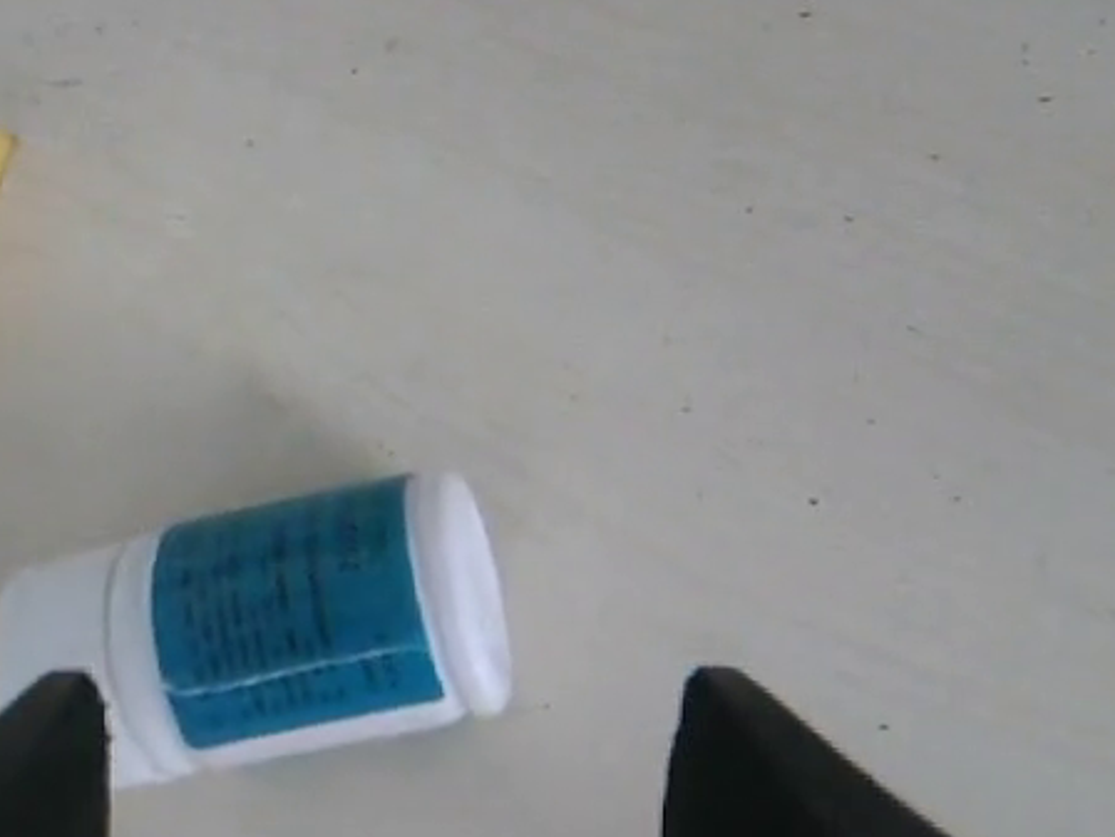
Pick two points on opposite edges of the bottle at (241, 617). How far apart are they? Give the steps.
True size ~ 3.6 cm
Endpoints: (221, 514), (269, 758)
Size in pixels = sqrt((269 - 221)**2 + (758 - 514)**2) = 249 px
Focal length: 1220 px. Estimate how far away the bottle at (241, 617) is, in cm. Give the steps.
Depth = focal length * true size / size in pixels = 1220 * 3.6 / 249 = 17.6 cm
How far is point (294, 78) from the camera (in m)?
0.253
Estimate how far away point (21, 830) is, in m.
0.092
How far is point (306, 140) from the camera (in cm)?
24.6
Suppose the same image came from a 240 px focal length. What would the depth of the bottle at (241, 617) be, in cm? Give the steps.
Depth = focal length * true size / size in pixels = 240 * 3.6 / 249 = 3.5 cm
